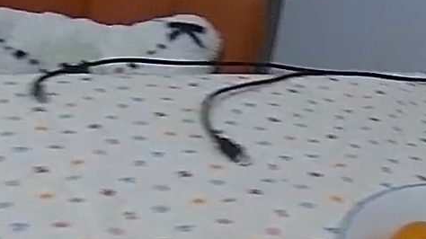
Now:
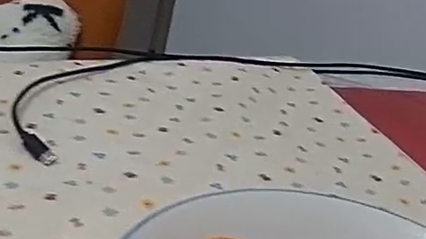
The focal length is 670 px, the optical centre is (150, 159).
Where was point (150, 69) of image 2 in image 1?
[306, 83]
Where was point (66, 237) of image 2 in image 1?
[276, 225]
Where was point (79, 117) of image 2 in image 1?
[258, 124]
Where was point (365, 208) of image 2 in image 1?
out of view
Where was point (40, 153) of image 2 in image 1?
[235, 155]
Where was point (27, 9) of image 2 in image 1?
[171, 27]
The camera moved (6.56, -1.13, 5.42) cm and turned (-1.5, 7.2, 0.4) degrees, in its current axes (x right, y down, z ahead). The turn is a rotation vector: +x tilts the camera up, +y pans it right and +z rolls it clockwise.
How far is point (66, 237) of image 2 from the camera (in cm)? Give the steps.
In image 1: (276, 225)
Lens distortion: small
With the camera's turn undone = (276, 225) rotated by (1.5, -7.2, -0.4) degrees = (191, 206)
Parallax in x = 191 - 66 = 125 px
Pixels from centre = 191 - 150 = 41 px
Depth = (focal length * move right - pixels from centre * move ahead) / parallax = (670 * 6.56 - 41 * 5.42) / 125 = (4395.2 - 222.22) / 125 = 4172.98 / 125 = 33.4 cm
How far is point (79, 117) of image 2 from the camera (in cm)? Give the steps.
In image 1: (258, 124)
Lens distortion: small
With the camera's turn undone = (258, 124) rotated by (1.5, -7.2, -0.4) degrees = (173, 106)
Parallax in x = 173 - 79 = 94 px
Pixels from centre = 173 - 150 = 23 px
Depth = (focal length * move right - pixels from centre * move ahead) / parallax = (670 * 6.56 - 23 * 5.42) / 94 = (4395.2 - 124.66) / 94 = 4270.54 / 94 = 45.4 cm
